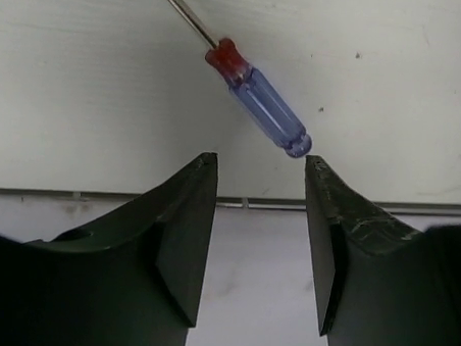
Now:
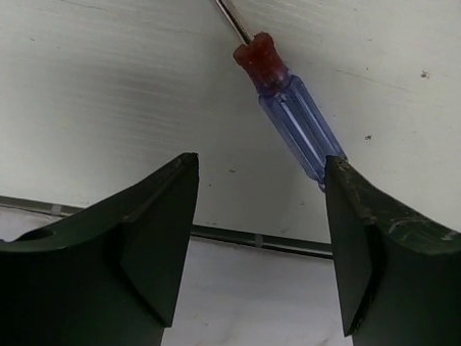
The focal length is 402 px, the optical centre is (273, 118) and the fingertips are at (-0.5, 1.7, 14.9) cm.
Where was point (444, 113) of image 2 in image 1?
[378, 84]
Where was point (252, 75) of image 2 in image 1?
[221, 71]
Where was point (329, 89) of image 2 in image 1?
[284, 74]
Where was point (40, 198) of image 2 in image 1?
[63, 188]
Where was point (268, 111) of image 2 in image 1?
[238, 99]
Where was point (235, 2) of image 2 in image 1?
[200, 17]
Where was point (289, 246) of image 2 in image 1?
[270, 205]
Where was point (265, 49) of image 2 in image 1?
[229, 51]
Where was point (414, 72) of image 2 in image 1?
[350, 55]
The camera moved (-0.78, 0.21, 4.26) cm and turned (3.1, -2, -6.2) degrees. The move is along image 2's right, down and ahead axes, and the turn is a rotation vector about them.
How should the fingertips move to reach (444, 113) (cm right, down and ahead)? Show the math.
Same point in image 1: (378, 84)
Lens distortion: small
Without the rotation = (378, 84) rotated by (-3.1, 2, 6.2) degrees = (395, 118)
Shift in x = 395 − 444 = -49 px
Pixels from centre = 395 − 273 = 122 px
Depth = (focal length × move right − pixels from centre × move ahead) / shift = (402 × (-0.78) − 122 × 4.26) / (-49) = (-313.56 − 519.72) / (-49) = -833.28 / (-49) = 17.0 cm
Right of the camera = (x − centre x) × depth / focal length = (444 − 273) × 17.0 / 402 = 7.2 cm
Down from the camera = (y − centre y) × depth / focal length = (113 − 118) × 17.0 / 402 = -0.2 cm
Offset = (right, down, depth) − fingertips = (7.2, -0.2, 17.0) − (-0.5, 1.7, 14.9) = (7.7, -1.9, 2.1) cm
Between the fingers? no
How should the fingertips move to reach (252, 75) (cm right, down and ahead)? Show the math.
Same point in image 1: (221, 71)
Lens distortion: small, but there's too little parallax to triangulate reliably
Depth by eye ≈ 14.3 cm
Right of the camera = (x − centre x) × depth / focal length = (252 − 273) × 14.3 / 402 = -0.7 cm
Down from the camera = (y − centre y) × depth / focal length = (75 − 118) × 14.3 / 402 = -1.5 cm
Offset = (right, down, depth) − fingertips = (-0.7, -1.5, 14.3) − (-0.5, 1.7, 14.9) = (-0.2, -3.2, -0.6) cm
Between the fingers? no
